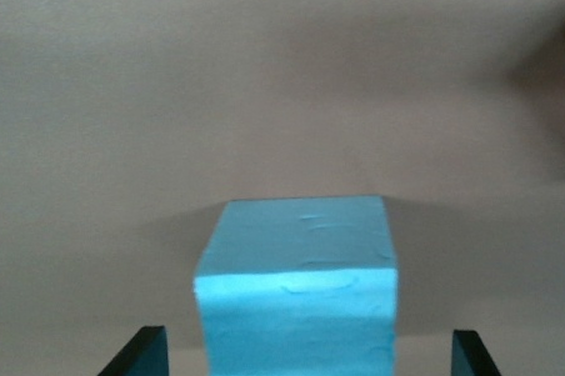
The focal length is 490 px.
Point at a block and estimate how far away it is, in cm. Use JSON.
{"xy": [299, 312], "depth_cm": 14.7}
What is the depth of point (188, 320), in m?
0.215
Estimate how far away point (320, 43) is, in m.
0.179
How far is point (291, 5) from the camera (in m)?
0.174
